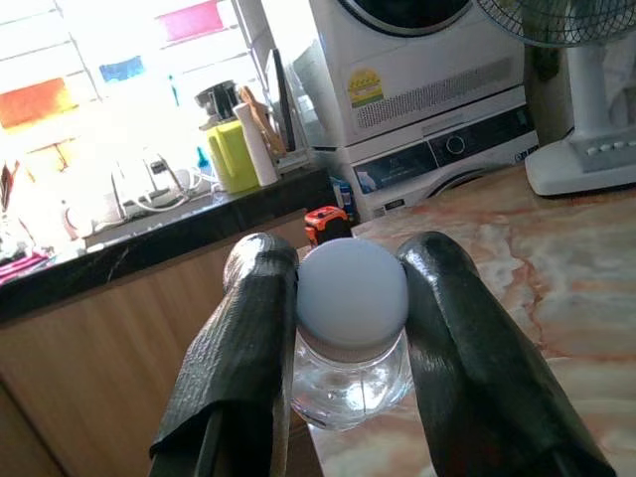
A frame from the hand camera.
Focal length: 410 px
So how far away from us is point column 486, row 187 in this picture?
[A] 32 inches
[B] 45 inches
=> A
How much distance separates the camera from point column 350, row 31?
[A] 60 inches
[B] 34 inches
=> B
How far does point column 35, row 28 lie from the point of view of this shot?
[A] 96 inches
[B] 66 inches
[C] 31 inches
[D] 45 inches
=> D
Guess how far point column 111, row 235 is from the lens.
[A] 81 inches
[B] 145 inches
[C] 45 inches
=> C
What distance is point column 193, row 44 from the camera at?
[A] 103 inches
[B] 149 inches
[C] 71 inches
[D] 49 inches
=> D
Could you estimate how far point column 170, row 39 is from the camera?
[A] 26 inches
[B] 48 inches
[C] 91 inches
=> B
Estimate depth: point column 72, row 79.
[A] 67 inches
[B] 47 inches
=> B
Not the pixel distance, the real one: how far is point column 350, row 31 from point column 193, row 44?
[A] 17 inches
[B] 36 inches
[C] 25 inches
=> C
